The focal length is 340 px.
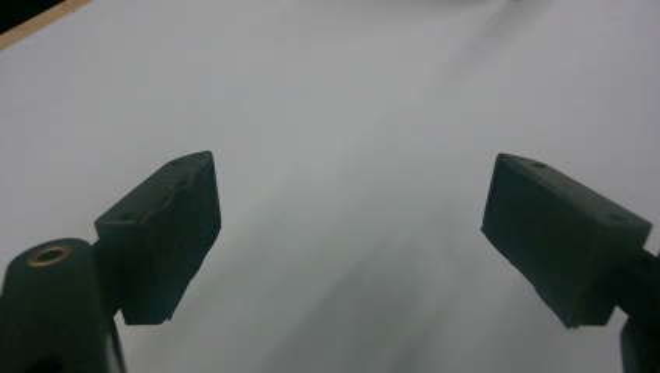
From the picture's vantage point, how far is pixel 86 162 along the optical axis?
19.2 centimetres

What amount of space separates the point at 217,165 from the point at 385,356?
0.397ft

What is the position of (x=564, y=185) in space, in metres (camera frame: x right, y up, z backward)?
(0.053, 0.000, -0.076)

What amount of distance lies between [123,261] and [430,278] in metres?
0.101

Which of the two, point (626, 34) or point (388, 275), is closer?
point (388, 275)

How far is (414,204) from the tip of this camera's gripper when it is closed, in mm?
50

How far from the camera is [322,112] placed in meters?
0.186

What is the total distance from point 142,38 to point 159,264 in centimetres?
26.1

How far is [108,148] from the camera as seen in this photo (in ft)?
0.644

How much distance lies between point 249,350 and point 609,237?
0.112 m

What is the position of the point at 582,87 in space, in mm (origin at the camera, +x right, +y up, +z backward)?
(125, 49, -166)

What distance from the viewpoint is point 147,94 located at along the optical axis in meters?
0.221

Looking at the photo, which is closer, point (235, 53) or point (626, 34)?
point (626, 34)

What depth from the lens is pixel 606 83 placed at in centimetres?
16.5

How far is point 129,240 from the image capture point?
0.065 m

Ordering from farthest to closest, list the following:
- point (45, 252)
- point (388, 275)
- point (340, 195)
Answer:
point (340, 195)
point (388, 275)
point (45, 252)

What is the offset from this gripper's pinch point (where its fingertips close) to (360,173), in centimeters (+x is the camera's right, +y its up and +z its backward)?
(0.9, 0.2, -5.1)

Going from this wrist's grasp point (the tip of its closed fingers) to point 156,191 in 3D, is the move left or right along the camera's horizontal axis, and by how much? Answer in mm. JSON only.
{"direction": "left", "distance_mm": 43}

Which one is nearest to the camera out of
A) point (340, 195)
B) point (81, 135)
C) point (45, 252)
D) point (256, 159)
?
point (45, 252)

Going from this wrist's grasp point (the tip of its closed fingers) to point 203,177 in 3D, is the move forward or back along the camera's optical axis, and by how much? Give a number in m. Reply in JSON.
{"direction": "back", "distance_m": 0.021}

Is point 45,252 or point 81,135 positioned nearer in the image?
point 45,252

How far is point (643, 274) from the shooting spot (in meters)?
0.062

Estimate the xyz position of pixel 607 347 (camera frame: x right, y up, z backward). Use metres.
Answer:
(0.087, -0.050, -0.105)

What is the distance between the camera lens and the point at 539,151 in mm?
150

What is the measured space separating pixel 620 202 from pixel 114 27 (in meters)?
0.359

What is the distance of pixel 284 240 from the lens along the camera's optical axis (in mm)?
145

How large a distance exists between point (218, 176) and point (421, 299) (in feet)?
0.368
